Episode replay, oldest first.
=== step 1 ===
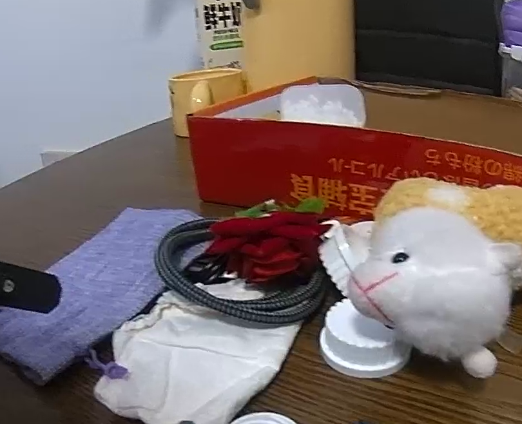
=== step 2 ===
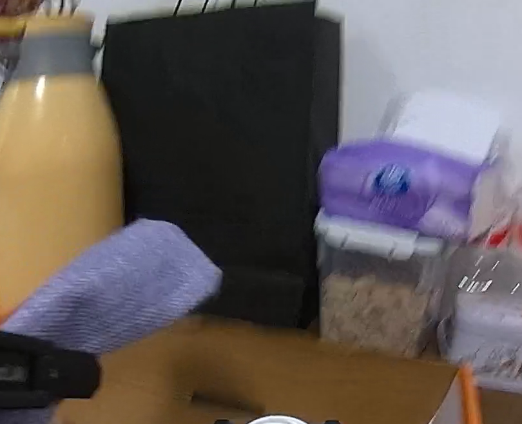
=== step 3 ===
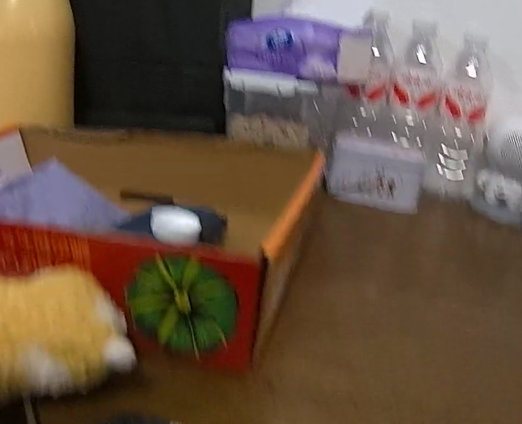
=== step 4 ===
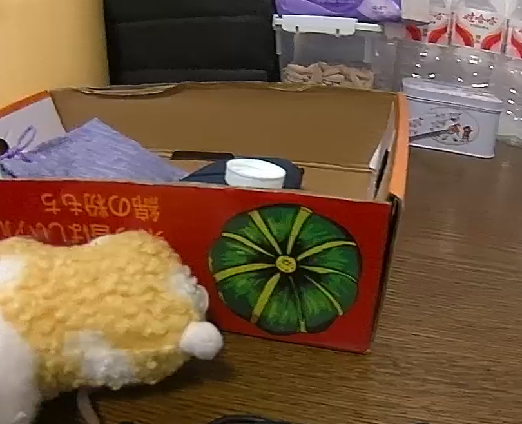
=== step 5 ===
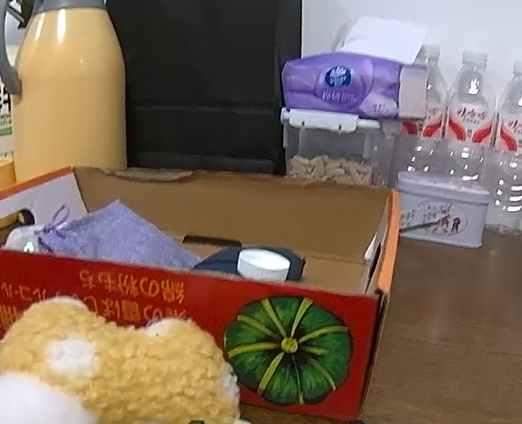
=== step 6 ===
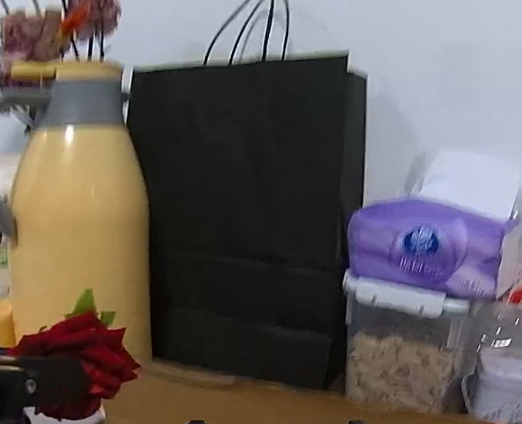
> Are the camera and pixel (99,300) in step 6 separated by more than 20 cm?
Yes
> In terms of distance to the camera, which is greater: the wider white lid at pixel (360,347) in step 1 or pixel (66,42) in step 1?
Pixel (66,42) in step 1
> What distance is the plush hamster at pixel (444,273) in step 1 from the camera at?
~15.6 cm
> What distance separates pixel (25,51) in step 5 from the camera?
~46.6 cm
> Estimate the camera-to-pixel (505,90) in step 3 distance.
~56.5 cm
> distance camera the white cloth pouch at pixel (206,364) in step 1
~18.8 cm
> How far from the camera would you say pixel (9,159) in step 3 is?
~45.2 cm
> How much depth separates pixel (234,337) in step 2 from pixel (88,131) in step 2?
~7.4 cm
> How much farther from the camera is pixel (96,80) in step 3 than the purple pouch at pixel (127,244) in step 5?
27.2 cm
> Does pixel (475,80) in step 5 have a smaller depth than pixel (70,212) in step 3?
No
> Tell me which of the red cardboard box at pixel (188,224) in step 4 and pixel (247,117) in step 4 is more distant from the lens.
Pixel (247,117) in step 4
